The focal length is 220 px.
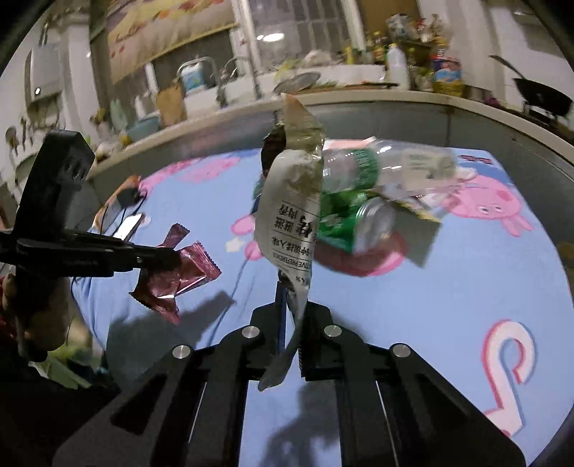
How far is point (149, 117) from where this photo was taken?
110.7cm

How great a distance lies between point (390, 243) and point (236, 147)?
786 millimetres

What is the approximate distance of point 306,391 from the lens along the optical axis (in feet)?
0.422

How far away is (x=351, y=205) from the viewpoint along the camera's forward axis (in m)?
0.201

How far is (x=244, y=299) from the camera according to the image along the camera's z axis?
0.677ft

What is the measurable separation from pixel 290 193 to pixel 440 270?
0.605ft

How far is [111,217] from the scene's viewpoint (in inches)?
18.83

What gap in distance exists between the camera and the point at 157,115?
45.95 inches

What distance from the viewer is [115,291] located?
254mm

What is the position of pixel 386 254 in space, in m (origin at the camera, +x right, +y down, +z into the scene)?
(0.099, 0.020, 0.207)

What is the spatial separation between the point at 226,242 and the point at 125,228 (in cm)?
30.6

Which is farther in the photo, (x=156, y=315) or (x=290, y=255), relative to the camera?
(x=156, y=315)

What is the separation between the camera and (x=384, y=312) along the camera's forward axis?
16.2 centimetres

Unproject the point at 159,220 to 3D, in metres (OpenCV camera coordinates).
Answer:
(-0.256, -0.028, 0.386)

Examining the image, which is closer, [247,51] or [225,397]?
[225,397]

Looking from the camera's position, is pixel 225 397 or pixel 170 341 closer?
pixel 225 397

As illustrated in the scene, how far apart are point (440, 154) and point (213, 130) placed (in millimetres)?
830

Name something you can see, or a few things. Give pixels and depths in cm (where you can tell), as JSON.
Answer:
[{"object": "kitchen counter", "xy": [358, 100], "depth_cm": 69.4}, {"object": "wrapper", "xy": [183, 276], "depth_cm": 18.0}, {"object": "clear bottle", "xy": [387, 168]}, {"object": "crushed green can", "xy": [354, 219], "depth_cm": 18.8}, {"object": "silver-white snack packet", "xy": [290, 212], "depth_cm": 7.3}]
